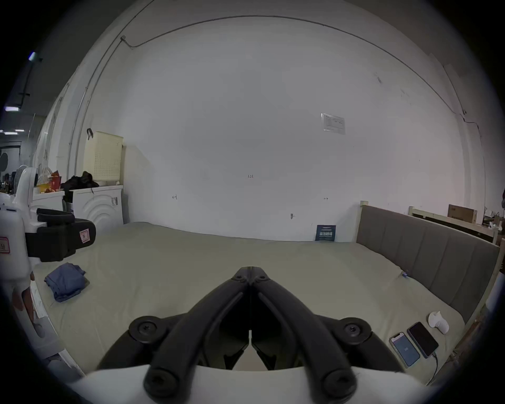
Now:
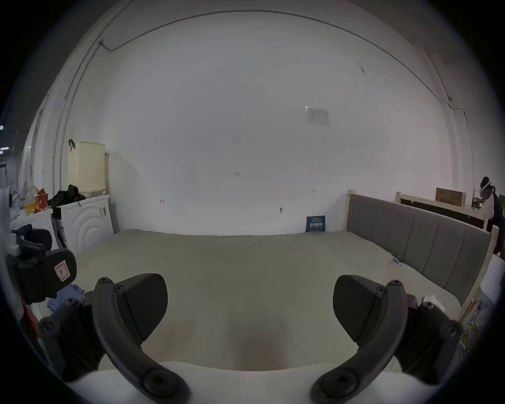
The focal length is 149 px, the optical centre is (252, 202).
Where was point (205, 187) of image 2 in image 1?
[217, 187]
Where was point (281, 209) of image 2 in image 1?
[291, 215]
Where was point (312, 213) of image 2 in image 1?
[323, 222]
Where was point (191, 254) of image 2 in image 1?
[197, 251]
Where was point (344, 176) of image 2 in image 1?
[357, 186]
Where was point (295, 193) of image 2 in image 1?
[307, 200]
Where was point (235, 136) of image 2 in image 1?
[251, 139]
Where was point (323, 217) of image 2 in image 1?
[333, 226]
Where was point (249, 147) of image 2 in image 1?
[264, 151]
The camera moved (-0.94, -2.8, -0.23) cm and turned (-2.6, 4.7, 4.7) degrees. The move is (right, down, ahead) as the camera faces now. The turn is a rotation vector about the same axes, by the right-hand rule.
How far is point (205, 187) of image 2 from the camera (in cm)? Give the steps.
Same point in image 1: (217, 187)
Lens distortion: small
Without the rotation = (217, 187) rotated by (2.6, -4.7, -4.7) degrees = (202, 183)
Parallax in y = 183 - 187 = -4 px, too small to triangulate
Depth by eye ≈ 109.5 cm
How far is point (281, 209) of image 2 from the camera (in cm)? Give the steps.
Same point in image 1: (291, 215)
Lens distortion: small
Without the rotation = (291, 215) rotated by (2.6, -4.7, -4.7) degrees = (279, 205)
Parallax in y = 205 - 209 = -4 px, too small to triangulate
Depth by eye ≈ 114.3 cm
